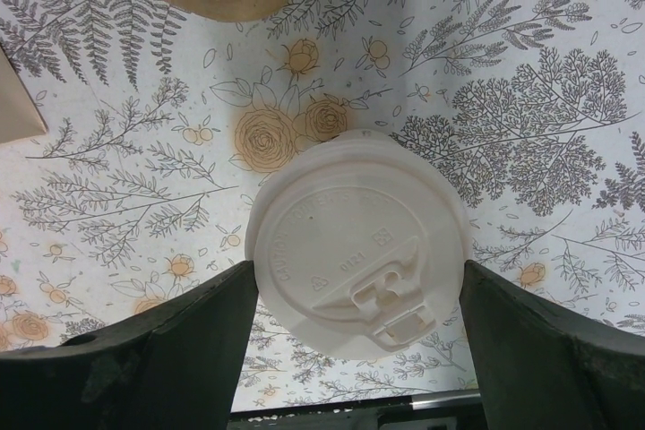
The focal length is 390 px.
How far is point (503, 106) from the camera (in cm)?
24.1
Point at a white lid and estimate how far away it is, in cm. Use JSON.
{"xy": [359, 241], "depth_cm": 13.7}
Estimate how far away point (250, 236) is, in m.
0.140
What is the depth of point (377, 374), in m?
0.329
